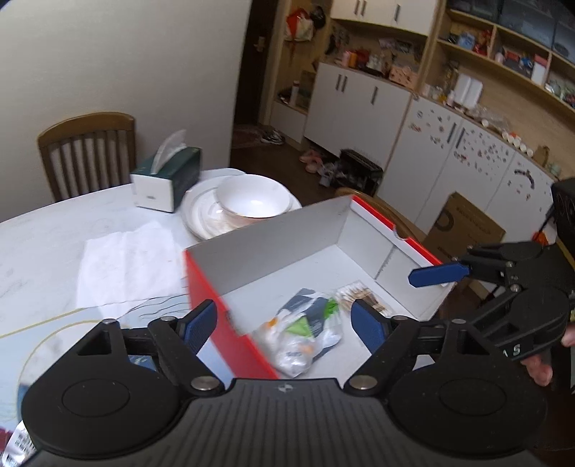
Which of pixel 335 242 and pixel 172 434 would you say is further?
pixel 335 242

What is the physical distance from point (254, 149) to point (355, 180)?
1.059 m

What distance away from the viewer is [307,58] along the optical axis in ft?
7.656

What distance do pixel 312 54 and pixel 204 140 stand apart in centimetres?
187.0

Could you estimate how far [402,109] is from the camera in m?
1.650

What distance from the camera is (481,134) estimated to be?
4.107ft

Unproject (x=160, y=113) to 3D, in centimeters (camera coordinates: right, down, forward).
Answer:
(-54.2, -55.1, 99.9)

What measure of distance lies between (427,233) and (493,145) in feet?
2.664

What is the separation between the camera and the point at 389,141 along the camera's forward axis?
5.993 feet

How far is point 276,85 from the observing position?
2697 millimetres

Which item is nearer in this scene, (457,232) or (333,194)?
(457,232)

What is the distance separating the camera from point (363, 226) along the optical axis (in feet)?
1.377

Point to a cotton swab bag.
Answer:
(364, 295)

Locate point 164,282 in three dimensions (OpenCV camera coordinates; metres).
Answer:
(-0.172, 0.061, 0.354)

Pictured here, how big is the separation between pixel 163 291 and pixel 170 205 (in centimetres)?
18.0

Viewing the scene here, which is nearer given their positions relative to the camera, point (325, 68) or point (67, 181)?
point (67, 181)

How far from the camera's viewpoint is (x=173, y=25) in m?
0.756

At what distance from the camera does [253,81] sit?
267.1 centimetres
